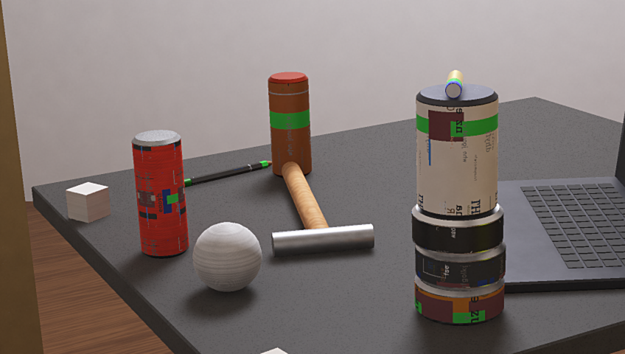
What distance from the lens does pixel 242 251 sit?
3.725ft

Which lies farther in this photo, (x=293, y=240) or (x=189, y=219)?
(x=189, y=219)

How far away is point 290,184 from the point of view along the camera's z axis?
1.435m

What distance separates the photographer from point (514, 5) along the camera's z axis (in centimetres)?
384.7

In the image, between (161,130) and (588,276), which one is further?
(161,130)

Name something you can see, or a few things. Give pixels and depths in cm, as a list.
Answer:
- hammer (315, 224): 127.6 cm
- block (88, 202): 137.8 cm

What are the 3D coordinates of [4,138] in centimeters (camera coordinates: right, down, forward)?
(-62.8, -7.9, 235.1)

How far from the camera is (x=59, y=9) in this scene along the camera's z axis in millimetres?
4137

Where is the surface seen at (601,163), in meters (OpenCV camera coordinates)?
(0.384, -0.018, 1.533)

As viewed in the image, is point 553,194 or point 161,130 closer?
point 161,130

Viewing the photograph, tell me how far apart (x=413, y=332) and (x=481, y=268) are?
86 millimetres

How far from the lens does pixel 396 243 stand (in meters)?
1.282

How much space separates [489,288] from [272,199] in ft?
1.442

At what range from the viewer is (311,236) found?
4.092 ft

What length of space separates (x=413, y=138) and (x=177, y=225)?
0.533 metres

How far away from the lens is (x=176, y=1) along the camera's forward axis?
4050 millimetres

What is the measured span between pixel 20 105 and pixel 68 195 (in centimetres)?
300.6

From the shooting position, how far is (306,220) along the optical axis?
1.303m
